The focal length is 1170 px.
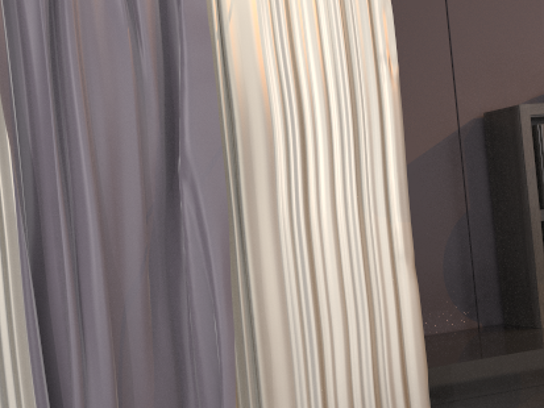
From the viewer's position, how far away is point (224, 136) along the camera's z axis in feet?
13.8

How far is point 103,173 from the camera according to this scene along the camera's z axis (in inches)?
154

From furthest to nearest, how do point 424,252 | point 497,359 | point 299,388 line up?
point 424,252, point 497,359, point 299,388

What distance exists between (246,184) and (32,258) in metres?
0.79

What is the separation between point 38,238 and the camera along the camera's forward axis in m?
3.92

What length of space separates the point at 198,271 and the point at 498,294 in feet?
7.46

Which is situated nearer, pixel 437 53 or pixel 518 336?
pixel 518 336

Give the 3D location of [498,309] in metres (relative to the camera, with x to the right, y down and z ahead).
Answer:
(1.15, 0.54, 5.83)

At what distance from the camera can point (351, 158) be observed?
4.35 metres

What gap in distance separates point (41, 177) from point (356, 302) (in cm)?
123

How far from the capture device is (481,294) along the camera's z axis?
5.80m

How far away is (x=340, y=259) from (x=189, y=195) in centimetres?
66

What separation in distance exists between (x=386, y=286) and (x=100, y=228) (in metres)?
1.12

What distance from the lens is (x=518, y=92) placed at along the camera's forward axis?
233 inches

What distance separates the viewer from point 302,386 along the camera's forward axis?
4271 mm

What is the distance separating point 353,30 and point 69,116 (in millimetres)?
1142

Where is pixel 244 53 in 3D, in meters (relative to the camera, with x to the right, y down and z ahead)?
(-0.10, -0.54, 4.25)

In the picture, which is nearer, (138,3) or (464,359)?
(138,3)

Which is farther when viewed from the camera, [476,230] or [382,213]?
[476,230]

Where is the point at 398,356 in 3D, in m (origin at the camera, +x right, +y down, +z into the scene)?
(0.48, 0.58, 4.39)

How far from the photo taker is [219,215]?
4.04 meters

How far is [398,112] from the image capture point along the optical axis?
14.6 feet

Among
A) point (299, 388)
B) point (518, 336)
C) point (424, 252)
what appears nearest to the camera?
point (299, 388)
